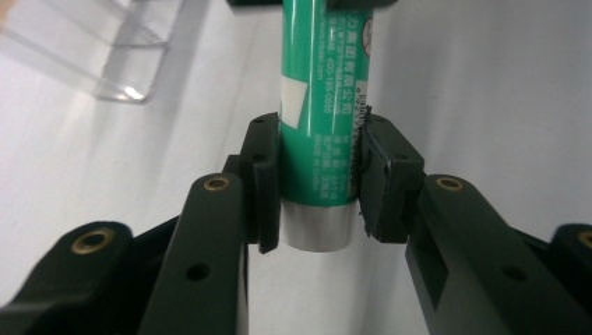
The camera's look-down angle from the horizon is 65 degrees.
